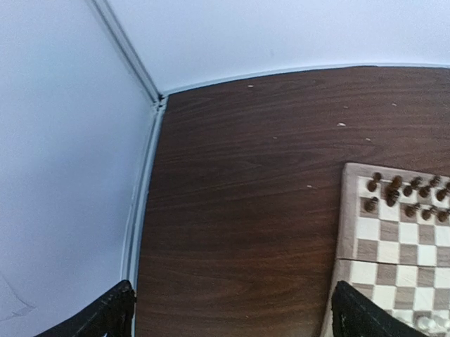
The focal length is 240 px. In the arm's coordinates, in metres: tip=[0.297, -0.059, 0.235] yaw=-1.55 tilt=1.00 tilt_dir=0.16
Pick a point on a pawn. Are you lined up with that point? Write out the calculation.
Pawn: pixel (427, 213)
Going straight down, the gripper lands at: (269, 304)
Offset right in the picture ~ 0.232 m
Offset up in the picture ~ 0.086 m
Picture right, in the arm's axes = (cos(yaw), sin(yaw)) = (cos(-1.55), sin(-1.55)) = (0.021, -1.000)
Picture up, in the arm's axes = (-sin(yaw), cos(yaw)) = (1.000, 0.021)
Move = offset right * picture right + offset up * picture up = 0.232 * (0.021, -1.000) + 0.086 * (1.000, 0.021) = (0.091, -0.230) m
Target = tip + move = (0.297, -0.059) + (0.091, -0.230) = (0.388, -0.289) m
Distance to move = sqrt(0.091**2 + (-0.230)**2) = 0.247 m
Lined up (within 0.02 m)? 0.247 >= 0.02, so no
